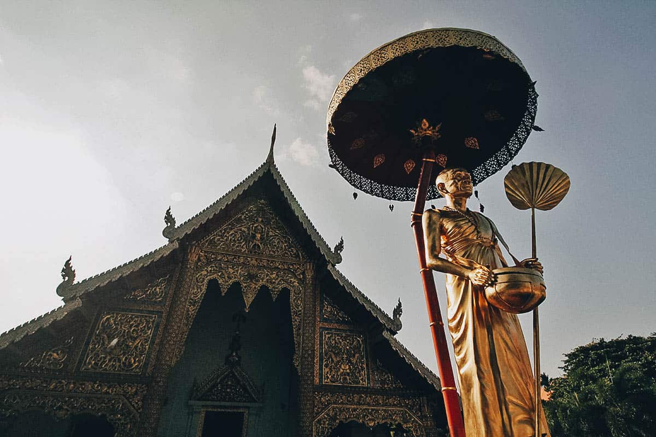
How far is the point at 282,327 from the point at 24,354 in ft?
13.9

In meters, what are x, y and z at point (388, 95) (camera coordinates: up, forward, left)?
(1.30, 3.91, -0.65)

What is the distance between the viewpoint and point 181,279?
5812 millimetres

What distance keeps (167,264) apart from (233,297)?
2.21 metres

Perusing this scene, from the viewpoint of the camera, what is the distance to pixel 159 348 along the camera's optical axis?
513 cm

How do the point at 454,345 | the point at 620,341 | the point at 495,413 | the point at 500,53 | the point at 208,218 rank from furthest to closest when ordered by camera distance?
the point at 620,341
the point at 208,218
the point at 500,53
the point at 454,345
the point at 495,413

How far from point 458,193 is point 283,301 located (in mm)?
4999

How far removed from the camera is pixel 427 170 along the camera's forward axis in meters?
3.71

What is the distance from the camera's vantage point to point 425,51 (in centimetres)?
338

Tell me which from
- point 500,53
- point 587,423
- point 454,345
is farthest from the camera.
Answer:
point 587,423

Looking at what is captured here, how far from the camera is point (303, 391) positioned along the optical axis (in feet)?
17.3

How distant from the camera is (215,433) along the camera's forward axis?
6547 mm

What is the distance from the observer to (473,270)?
2.64 metres

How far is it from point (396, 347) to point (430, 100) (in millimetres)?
3647

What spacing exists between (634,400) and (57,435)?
545 inches

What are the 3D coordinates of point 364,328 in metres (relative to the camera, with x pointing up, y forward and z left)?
(-1.79, 6.04, -0.60)

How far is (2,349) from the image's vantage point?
431 cm

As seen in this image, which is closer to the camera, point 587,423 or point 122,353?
point 122,353

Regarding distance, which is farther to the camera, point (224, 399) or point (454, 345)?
point (224, 399)

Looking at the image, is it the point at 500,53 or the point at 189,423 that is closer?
the point at 500,53

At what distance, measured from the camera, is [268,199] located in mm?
7070

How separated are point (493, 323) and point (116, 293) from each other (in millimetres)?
5036

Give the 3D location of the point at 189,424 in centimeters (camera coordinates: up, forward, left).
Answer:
(-361, 647, 243)
